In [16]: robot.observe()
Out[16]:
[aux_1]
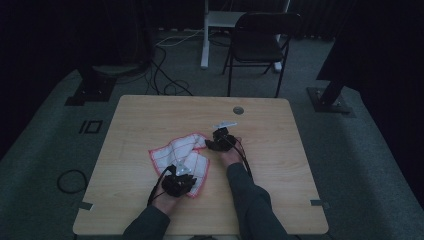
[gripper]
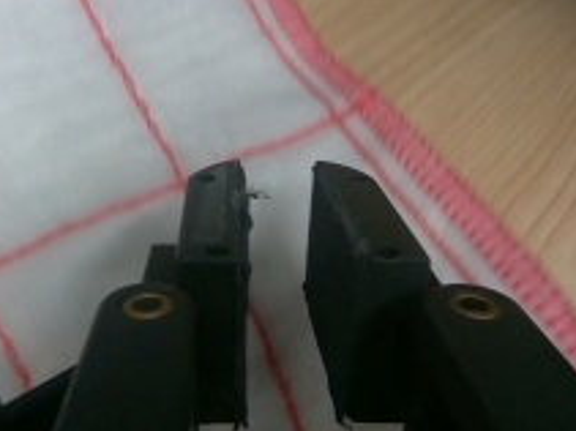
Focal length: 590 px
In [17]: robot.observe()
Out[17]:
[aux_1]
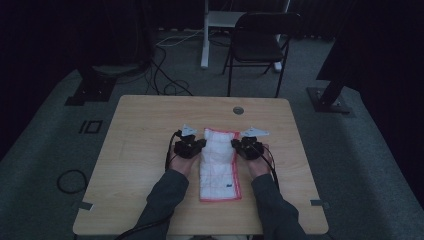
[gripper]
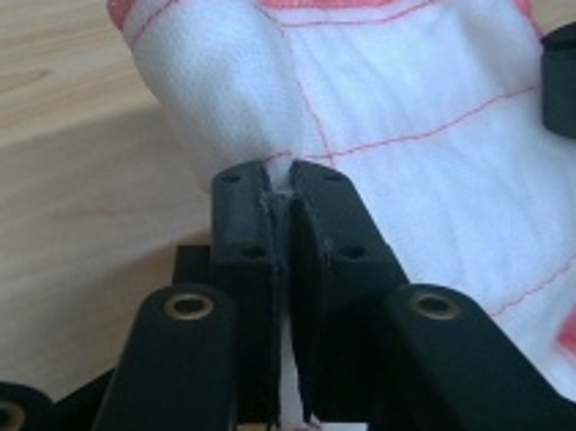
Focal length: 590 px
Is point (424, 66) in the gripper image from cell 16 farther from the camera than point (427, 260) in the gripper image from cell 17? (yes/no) yes
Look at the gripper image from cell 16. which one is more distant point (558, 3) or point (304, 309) point (558, 3)
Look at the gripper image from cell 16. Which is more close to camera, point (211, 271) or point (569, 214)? point (211, 271)
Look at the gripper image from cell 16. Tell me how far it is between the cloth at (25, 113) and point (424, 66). about 9.9 centimeters
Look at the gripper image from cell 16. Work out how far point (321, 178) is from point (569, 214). about 7.5 centimeters
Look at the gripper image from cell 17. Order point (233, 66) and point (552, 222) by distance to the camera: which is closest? point (233, 66)
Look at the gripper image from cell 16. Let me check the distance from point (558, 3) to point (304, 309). about 11.7 centimeters
